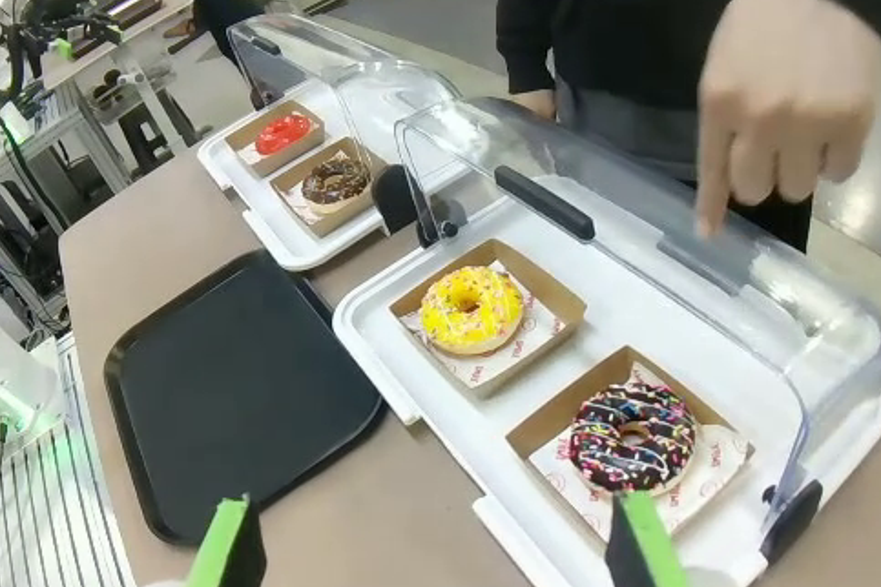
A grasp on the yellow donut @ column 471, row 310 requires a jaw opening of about 9.3 centimetres.
